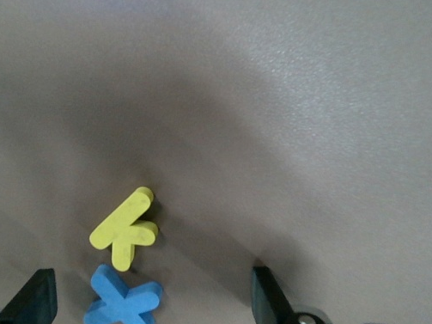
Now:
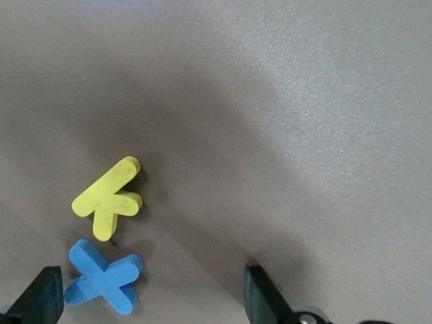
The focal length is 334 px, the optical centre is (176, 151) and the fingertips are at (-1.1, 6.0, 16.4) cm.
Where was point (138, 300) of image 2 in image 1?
[158, 323]
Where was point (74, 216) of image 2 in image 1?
[92, 246]
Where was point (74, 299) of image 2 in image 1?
[94, 323]
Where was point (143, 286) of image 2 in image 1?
[160, 309]
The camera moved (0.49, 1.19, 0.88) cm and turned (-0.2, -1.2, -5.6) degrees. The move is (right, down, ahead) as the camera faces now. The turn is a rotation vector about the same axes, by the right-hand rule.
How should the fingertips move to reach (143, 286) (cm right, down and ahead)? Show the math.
Same point in image 1: (160, 309)
Lens distortion: small
Corrected for the turn = (160, 309) rotated by (0.2, 1.2, 5.6) degrees = (152, 305)
Parallax in y = 305 - 286 = 19 px
Pixels from centre = 305 - 151 = 154 px
Depth = (focal length · move down - pixels from centre · move ahead) / parallax = (334 · 1.19 - 154 · 0.88) / 19 = (397.46 - 135.52) / 19 = 261.94 / 19 = 13.8 cm
Right of the camera = (x - centre x) · depth / focal length = (143 - 176) · 13.8 / 334 = -1.4 cm
Down from the camera = (y - centre y) · depth / focal length = (286 - 151) · 13.8 / 334 = 5.6 cm
From the fingertips = (right, down, depth) - fingertips = (-1.4, 5.6, 13.8) - (-1.1, 6.0, 16.4) = (-0.3, -0.4, -2.6) cm
Between the fingers? maybe
